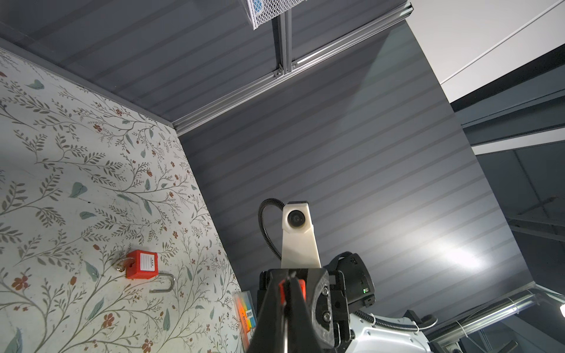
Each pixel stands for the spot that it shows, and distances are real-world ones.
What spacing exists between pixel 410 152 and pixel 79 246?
87.8cm

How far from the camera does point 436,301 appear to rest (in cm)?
69.6

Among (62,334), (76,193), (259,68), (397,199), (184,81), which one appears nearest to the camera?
(62,334)

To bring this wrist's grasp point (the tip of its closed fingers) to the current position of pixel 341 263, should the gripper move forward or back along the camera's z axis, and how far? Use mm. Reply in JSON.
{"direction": "forward", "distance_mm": 212}

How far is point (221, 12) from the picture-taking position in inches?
16.85

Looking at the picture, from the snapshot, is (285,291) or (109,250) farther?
(109,250)

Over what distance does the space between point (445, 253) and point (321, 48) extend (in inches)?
31.97

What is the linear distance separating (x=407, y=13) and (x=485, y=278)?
915 mm

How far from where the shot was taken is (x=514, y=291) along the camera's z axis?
2.237 ft

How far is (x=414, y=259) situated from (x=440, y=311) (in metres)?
0.191

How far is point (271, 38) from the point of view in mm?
567

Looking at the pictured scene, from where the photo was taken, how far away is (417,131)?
710 millimetres

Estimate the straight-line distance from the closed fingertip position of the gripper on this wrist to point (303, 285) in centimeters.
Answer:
8.0

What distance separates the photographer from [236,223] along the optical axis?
74.0cm

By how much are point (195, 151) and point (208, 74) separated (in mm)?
280

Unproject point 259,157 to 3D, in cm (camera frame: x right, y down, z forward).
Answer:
(-8.6, -6.8, 74.1)

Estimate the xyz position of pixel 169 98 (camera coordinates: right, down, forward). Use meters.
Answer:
(-0.348, -0.226, 0.613)

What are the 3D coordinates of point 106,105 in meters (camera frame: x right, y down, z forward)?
(-0.383, -0.145, 0.430)

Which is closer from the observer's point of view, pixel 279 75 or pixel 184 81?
pixel 184 81

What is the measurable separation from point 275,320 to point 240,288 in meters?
0.763

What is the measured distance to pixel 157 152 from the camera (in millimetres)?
539

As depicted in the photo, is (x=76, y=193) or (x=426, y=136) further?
(x=426, y=136)

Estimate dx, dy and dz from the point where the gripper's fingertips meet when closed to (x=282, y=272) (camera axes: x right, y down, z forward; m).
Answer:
(0.001, 0.050, 0.129)

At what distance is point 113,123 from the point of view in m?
0.430

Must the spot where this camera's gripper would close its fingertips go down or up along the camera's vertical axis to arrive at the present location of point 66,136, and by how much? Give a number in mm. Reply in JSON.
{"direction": "up", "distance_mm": 112}

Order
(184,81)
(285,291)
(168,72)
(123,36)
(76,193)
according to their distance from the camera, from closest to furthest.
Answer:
(285,291) → (76,193) → (123,36) → (168,72) → (184,81)

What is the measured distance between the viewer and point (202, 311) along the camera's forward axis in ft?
1.486
